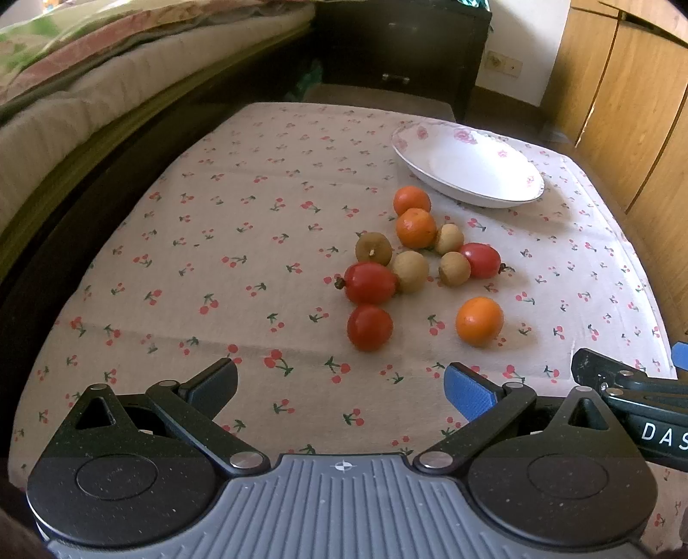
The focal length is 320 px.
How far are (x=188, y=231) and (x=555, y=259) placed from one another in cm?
35.2

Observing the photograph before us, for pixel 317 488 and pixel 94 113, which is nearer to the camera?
pixel 317 488

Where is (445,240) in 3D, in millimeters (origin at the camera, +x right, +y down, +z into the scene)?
(83, -41, 250)

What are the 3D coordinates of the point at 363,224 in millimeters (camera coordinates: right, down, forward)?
(18, -59, 280)

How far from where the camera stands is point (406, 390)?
0.621 feet

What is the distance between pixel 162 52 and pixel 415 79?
930mm

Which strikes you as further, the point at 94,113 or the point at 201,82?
the point at 201,82

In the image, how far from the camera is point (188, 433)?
0.220 feet

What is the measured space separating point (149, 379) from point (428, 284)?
0.211 m

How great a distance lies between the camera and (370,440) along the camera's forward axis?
6.63 inches

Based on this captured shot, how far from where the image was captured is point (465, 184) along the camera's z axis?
0.332 m

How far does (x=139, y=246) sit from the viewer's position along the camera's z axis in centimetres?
23.7

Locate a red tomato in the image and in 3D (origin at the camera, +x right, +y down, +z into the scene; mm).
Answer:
[370, 283], at (18, -5, 211)

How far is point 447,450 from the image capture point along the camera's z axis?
6.3cm

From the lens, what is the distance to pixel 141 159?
0.270m

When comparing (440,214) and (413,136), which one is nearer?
(440,214)

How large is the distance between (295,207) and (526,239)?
232mm

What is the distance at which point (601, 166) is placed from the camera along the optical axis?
769 millimetres
